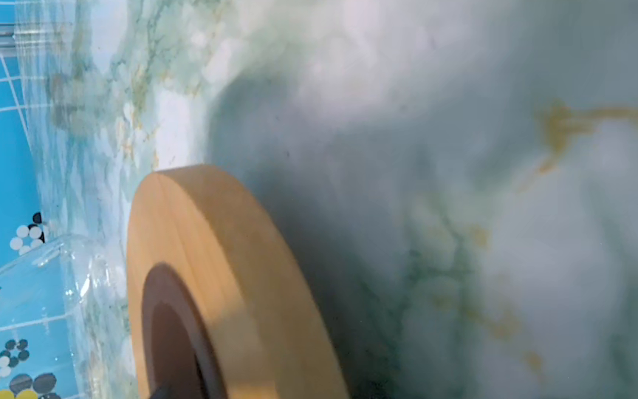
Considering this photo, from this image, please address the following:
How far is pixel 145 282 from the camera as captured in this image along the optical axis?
0.413 ft

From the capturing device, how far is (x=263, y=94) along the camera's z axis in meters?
0.115

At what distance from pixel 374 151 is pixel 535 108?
30 mm

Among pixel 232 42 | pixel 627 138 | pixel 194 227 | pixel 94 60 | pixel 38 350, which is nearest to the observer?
pixel 627 138

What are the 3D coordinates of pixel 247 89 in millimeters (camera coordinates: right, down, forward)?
(-18, -26, 121)

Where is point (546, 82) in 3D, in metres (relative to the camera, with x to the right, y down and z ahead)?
(0.027, -0.014, 0.061)

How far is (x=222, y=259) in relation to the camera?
8.5 centimetres

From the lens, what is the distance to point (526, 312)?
2.81 inches

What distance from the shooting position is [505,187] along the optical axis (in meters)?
0.069

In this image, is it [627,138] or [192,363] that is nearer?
[627,138]

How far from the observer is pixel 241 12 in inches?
4.59

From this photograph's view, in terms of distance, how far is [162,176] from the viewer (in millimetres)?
104

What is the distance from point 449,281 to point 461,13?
3.8 centimetres

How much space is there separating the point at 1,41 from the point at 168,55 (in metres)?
0.758

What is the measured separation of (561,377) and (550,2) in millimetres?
44

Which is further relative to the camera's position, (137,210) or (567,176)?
(137,210)

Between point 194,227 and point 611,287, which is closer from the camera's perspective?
point 611,287

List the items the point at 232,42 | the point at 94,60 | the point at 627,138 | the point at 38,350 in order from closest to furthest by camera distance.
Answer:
1. the point at 627,138
2. the point at 232,42
3. the point at 94,60
4. the point at 38,350

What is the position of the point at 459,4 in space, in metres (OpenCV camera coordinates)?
(0.019, -0.026, 0.068)

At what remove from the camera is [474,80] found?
2.72 inches

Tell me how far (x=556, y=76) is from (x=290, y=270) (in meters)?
0.048

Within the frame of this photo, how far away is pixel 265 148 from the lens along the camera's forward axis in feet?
0.390

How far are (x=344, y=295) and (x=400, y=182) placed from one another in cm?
2.9
